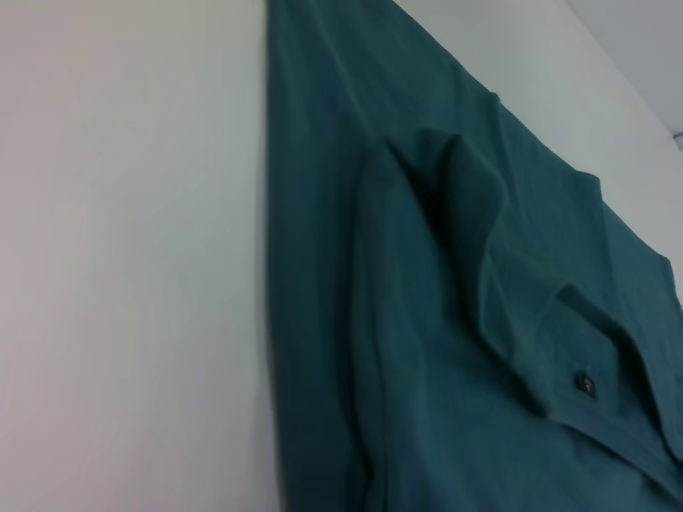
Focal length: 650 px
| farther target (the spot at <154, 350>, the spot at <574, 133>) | spot at <574, 133> |
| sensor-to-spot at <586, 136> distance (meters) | 0.689 |
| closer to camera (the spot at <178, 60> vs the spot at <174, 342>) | spot at <174, 342> |
